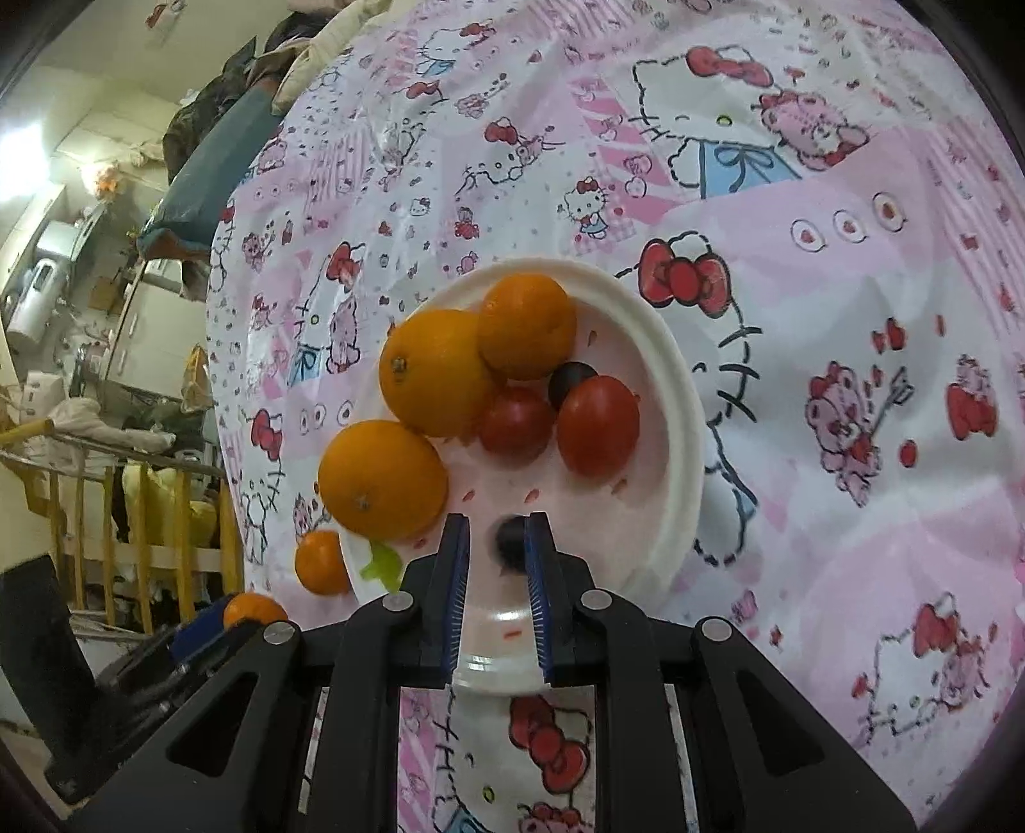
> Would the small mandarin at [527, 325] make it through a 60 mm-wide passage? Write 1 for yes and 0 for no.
1
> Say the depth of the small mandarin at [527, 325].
Approximately 15.1 cm.
